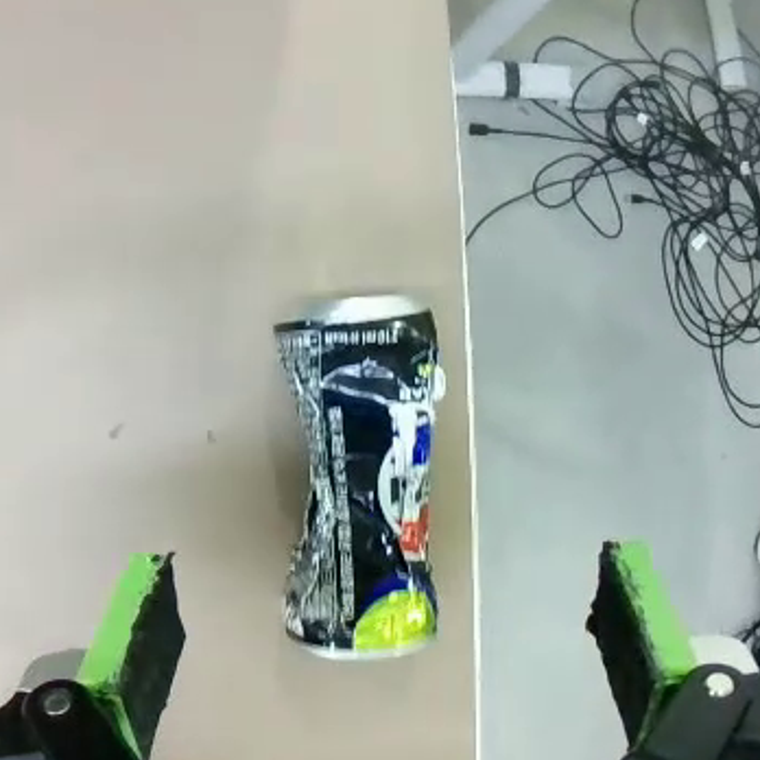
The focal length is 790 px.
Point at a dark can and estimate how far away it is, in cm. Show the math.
Position in the image: (363, 477)
Edges: (358, 296), (369, 658)
Size in pixels = sqrt((369 - 358)^2 + (658 - 296)^2) = 362 px
Actual size: about 11.1 cm
Depth = focal length * actual size / size in pixels = 790 * 11.1 / 362 = 24.2 cm
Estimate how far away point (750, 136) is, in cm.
131.7
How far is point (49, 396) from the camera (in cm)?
26.1
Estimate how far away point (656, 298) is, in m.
1.259
